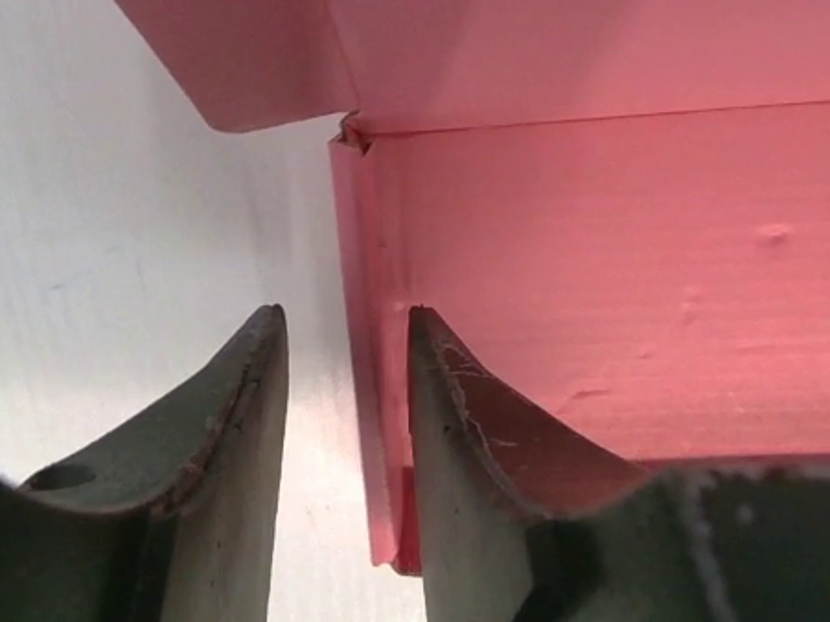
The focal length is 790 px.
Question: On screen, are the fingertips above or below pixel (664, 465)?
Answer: above

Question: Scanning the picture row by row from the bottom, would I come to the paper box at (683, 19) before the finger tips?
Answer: no

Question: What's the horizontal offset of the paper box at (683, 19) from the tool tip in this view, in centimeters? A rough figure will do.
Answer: 5 centimeters to the right

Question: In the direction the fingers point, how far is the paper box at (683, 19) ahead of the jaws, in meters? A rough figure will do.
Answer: 0.01 meters

